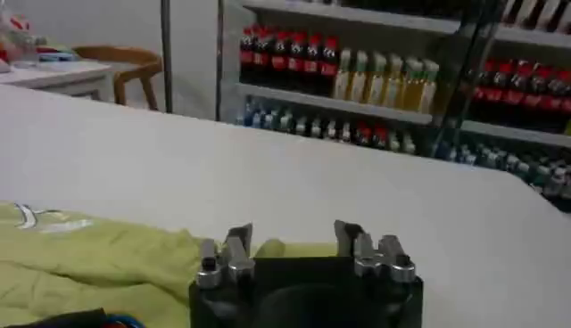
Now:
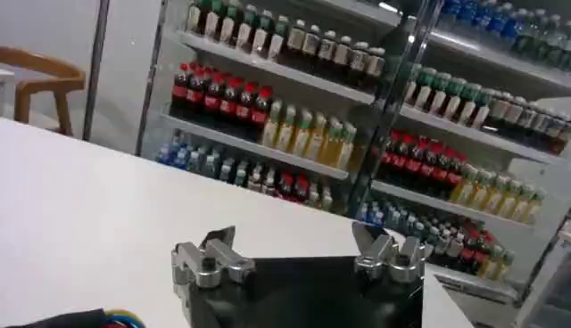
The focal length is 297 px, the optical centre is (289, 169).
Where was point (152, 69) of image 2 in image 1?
[219, 40]
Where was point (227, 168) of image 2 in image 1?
[302, 126]
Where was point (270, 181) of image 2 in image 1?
[347, 134]
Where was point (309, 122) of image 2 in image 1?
[383, 66]
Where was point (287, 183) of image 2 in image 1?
[364, 134]
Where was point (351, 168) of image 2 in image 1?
[436, 111]
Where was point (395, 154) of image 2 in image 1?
[489, 87]
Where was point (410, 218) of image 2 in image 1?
[511, 159]
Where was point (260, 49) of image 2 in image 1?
out of view
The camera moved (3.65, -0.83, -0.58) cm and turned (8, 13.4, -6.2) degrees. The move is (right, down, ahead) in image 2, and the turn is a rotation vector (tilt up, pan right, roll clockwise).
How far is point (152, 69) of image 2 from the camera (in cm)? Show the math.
Match in image 1: (219, 40)
Lens distortion: small
Without the rotation = (219, 40) rotated by (-8, -13.4, 6.2) degrees = (159, 68)
Shift in x = 159 − 152 = 7 px, too small to triangulate
Depth by eye ≈ 116.3 cm
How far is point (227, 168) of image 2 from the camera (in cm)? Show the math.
Match in image 1: (302, 126)
Lens distortion: small
Without the rotation = (302, 126) rotated by (-8, -13.4, 6.2) degrees = (234, 165)
Shift in x = 234 − 227 = 7 px, too small to triangulate
Depth by eye ≈ 139.4 cm
